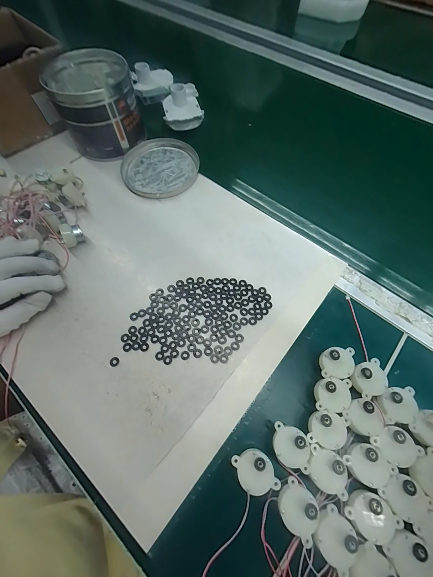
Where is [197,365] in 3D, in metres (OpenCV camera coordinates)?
(-0.022, 0.090, 0.271)

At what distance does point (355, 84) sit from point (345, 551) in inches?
31.06

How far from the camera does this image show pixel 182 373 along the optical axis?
26.7 cm

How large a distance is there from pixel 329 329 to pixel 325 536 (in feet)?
0.62

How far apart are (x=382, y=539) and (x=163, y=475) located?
191 millimetres

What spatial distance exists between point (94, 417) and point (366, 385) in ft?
0.93

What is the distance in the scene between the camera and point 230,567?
0.659 ft

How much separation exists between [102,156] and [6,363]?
1.130 feet

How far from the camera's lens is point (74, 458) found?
232 mm

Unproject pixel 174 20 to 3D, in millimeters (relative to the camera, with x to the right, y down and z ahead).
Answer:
(-110, -696, 605)

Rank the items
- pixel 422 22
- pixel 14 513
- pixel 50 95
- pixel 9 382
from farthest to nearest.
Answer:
pixel 422 22 > pixel 50 95 > pixel 9 382 > pixel 14 513

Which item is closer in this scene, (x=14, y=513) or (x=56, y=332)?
(x=14, y=513)

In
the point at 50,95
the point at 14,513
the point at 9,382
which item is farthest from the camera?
the point at 50,95

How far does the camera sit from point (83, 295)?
1.009 feet

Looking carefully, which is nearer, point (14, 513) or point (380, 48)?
point (14, 513)

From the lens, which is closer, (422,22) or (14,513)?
(14,513)

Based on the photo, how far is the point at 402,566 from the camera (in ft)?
0.60

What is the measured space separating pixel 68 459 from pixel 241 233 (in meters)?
0.34

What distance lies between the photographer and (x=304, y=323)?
0.29 metres

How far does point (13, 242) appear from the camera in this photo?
285 millimetres

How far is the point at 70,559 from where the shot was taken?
0.19 meters

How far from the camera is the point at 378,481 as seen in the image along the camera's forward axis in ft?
0.67

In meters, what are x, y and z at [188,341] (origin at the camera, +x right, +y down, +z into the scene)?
(-0.034, 0.064, 0.282)
